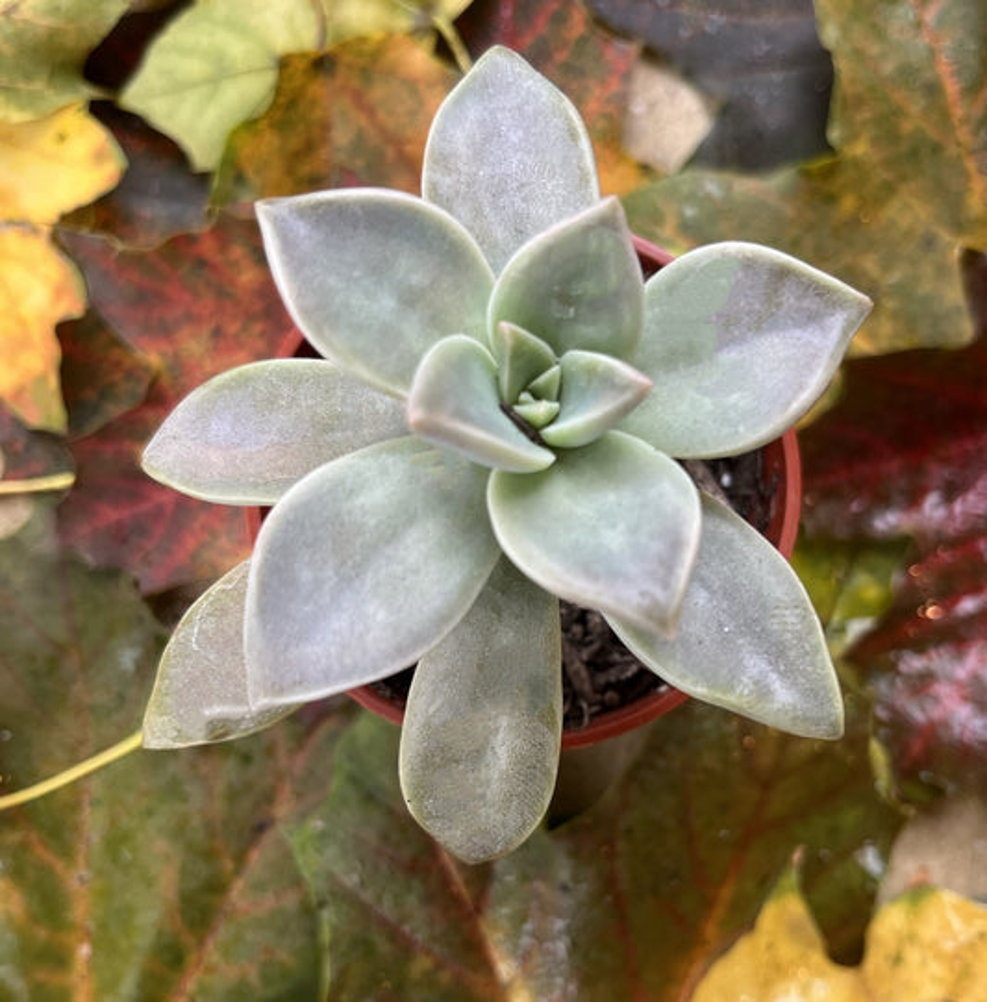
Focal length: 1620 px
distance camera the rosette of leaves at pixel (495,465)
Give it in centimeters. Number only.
18.0
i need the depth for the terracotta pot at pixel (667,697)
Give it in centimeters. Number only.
23.1
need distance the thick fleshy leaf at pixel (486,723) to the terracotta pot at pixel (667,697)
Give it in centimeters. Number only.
3.8
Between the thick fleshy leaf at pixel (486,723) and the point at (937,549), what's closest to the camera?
thick fleshy leaf at pixel (486,723)
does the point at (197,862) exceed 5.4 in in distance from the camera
yes
